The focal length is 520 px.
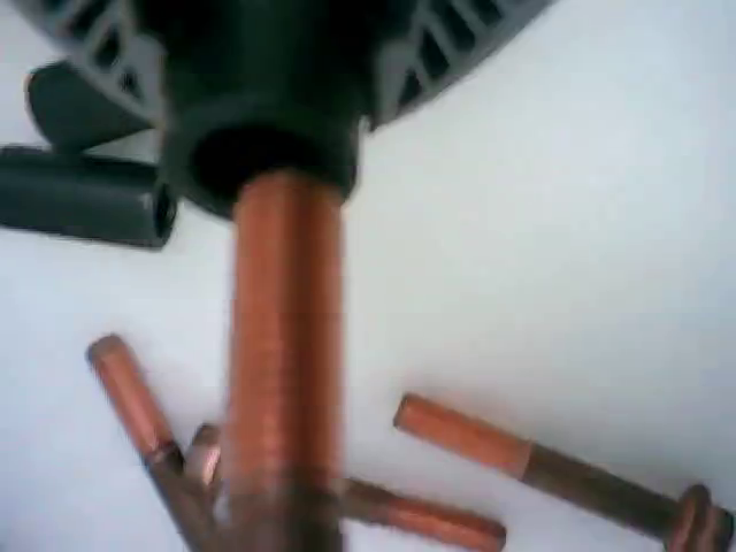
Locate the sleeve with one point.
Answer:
(262, 145)

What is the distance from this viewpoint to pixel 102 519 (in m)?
0.176

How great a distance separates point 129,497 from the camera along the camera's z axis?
180 mm

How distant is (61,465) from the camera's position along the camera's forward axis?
7.15 inches

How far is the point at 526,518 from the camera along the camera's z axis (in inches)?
7.79
